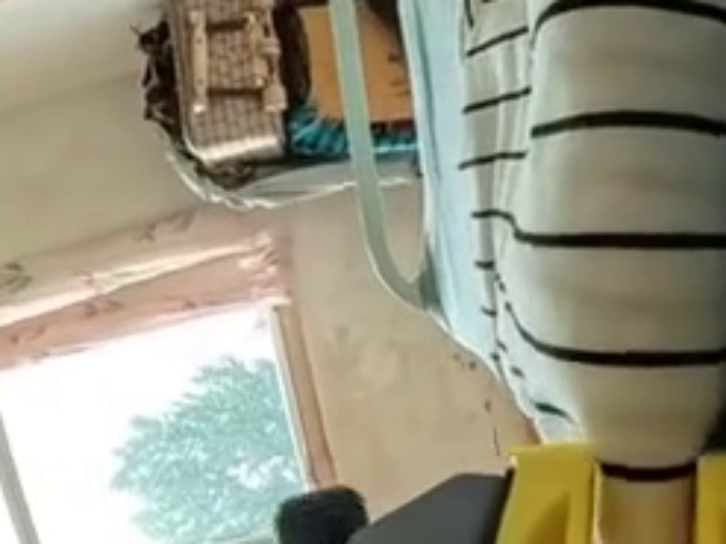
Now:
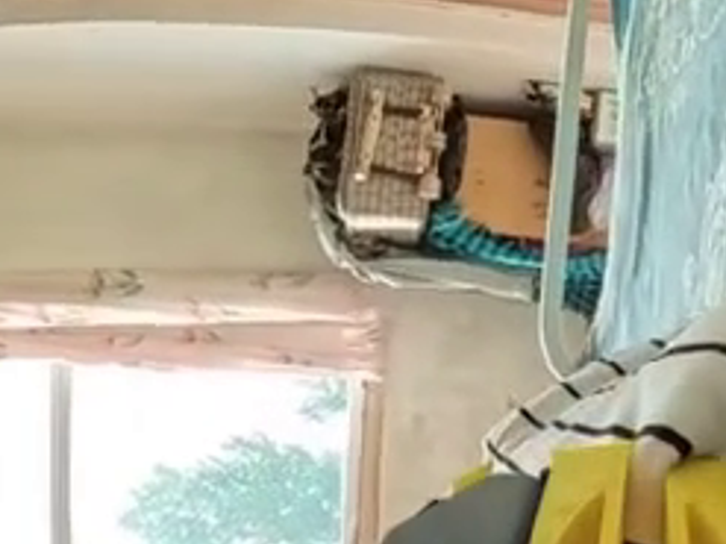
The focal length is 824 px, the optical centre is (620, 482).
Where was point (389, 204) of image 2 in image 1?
[239, 126]
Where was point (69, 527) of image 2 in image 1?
[36, 531]
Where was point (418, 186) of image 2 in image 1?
[263, 100]
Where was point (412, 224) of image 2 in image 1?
[270, 140]
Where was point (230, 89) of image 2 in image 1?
[52, 54]
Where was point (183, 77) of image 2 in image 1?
[3, 59]
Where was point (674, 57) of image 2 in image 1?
out of view
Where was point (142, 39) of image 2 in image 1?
out of view
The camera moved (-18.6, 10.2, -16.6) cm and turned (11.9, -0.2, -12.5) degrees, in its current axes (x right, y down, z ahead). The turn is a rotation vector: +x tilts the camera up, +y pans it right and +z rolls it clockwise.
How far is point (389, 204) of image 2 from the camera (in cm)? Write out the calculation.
In image 1: (239, 126)
Lens distortion: too large to triangulate
Depth by eye ~ 278.8 cm
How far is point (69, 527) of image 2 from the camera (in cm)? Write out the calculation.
In image 1: (36, 531)
Lens distortion: too large to triangulate
Depth by eye ~ 369.6 cm
